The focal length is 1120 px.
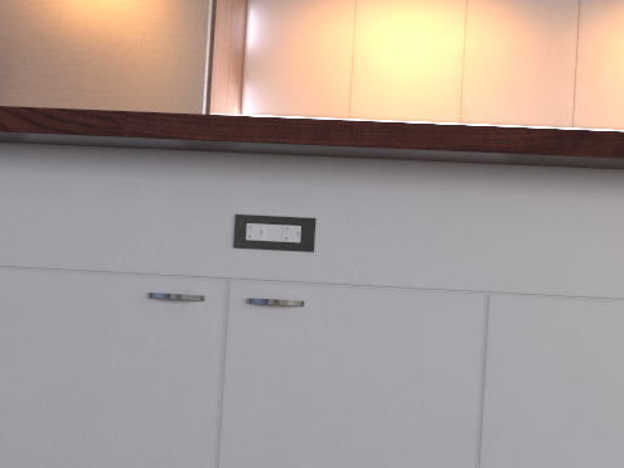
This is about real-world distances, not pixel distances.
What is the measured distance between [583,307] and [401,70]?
9.66 ft

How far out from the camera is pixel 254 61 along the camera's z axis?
505 cm

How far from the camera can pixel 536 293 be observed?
215 cm

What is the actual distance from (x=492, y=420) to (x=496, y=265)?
30 centimetres

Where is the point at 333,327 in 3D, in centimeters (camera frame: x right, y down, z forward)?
(4, 18, 220)

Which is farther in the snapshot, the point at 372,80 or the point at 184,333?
the point at 372,80

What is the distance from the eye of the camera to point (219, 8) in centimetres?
459

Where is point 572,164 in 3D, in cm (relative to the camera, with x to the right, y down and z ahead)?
(50, -13, 214)

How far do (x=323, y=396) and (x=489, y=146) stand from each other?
583 mm

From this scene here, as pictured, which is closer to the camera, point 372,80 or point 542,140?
point 542,140

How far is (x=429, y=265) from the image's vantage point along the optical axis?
2188 mm

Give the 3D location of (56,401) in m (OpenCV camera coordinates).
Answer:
(-0.52, 0.34, 2.27)

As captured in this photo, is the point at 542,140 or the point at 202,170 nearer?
the point at 542,140

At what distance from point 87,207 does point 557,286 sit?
0.95m

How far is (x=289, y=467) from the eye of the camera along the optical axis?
218 cm

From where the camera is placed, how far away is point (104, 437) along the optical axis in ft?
7.36

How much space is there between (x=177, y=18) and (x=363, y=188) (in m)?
2.46

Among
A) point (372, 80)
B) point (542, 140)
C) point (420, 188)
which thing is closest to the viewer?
point (542, 140)

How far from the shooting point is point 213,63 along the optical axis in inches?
178

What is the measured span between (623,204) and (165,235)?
2.97ft

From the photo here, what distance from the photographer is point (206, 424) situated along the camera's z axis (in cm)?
222

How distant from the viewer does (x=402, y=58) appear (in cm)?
496

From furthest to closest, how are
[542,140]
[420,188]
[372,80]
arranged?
[372,80] > [420,188] > [542,140]
